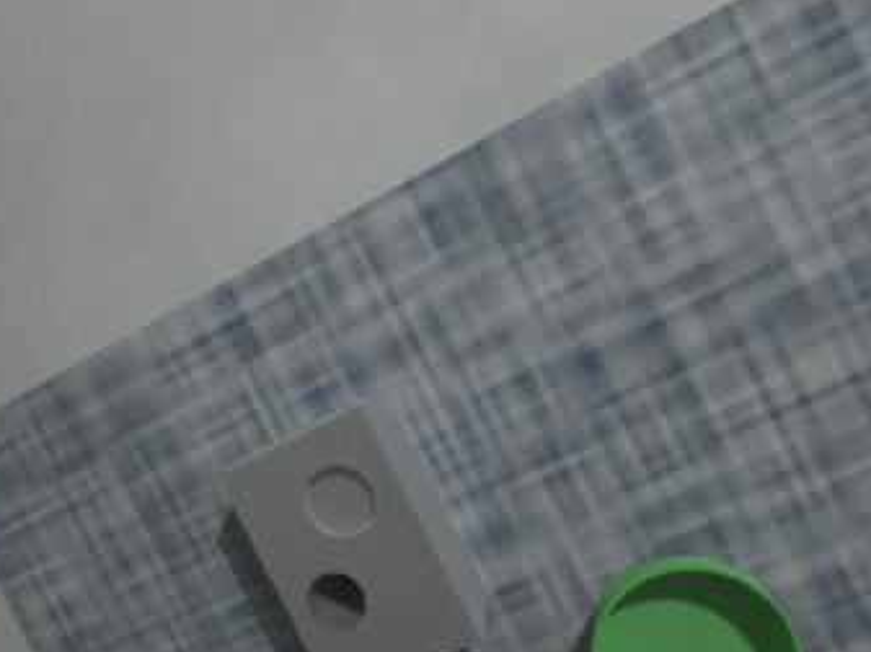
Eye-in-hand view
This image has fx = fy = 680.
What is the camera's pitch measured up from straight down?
9 deg
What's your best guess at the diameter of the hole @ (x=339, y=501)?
2.0 cm
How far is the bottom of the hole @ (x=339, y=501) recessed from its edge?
0.3 cm
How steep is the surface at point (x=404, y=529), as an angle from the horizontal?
1 deg
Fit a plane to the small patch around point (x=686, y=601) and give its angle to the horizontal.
0 deg
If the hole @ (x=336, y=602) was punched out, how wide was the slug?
1.7 cm
